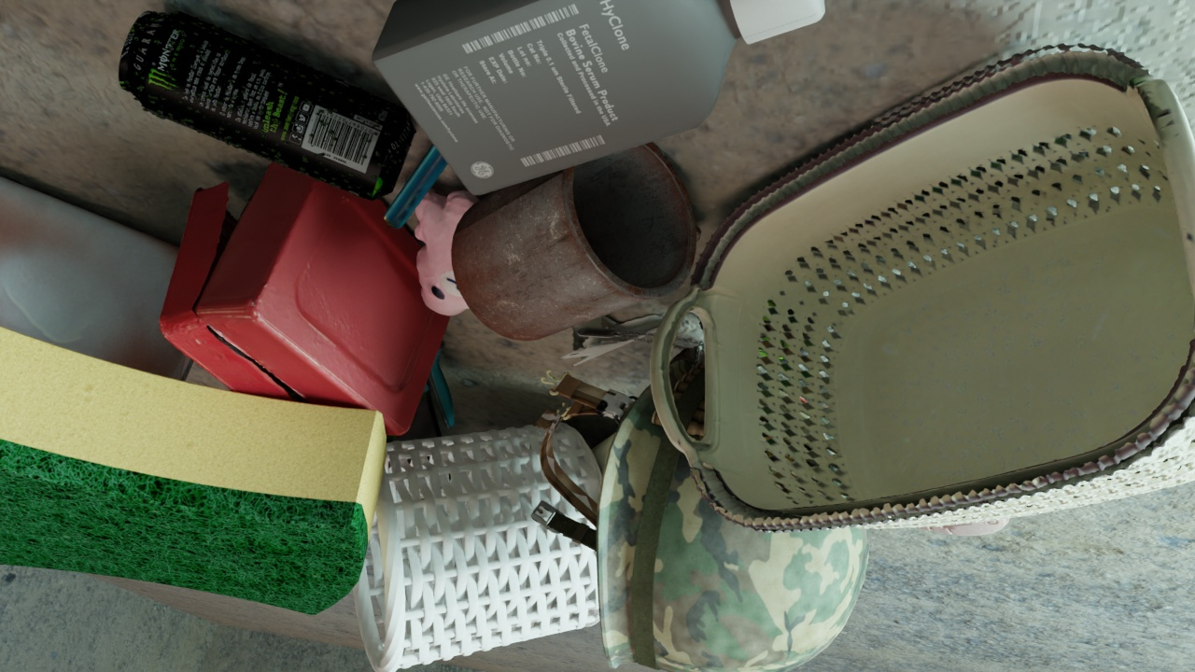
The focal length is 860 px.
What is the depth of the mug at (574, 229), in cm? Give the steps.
Endpoints: (456, 283), (693, 210)
Actual size ≈ 13.6 cm
Apparent size = √((693 − 456)² + (283 − 210)²) = 248 px
Depth = focal length × actual size / apparent size = 860 × 13.6 / 248 = 47.2 cm
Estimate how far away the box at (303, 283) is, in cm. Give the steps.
Endpoints: (178, 252), (445, 331)
Actual size ≈ 17.6 cm
Apparent size = √((445 − 178)² + (331 − 252)²) = 278 px
Depth = focal length × actual size / apparent size = 860 × 17.6 / 278 = 54.4 cm
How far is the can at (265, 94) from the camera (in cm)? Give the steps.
Endpoints: (122, 45), (406, 158)
Actual size ≈ 15.6 cm
Apparent size = √((406 − 122)² + (158 − 45)²) = 306 px
Depth = focal length × actual size / apparent size = 860 × 15.6 / 306 = 43.8 cm
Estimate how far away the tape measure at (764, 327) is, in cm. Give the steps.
Endpoints: (702, 327), (815, 340)
Actual size ≈ 7.1 cm
Apparent size = √((815 − 702)² + (340 − 327)²) = 114 px
Depth = focal length × actual size / apparent size = 860 × 7.1 / 114 = 53.6 cm
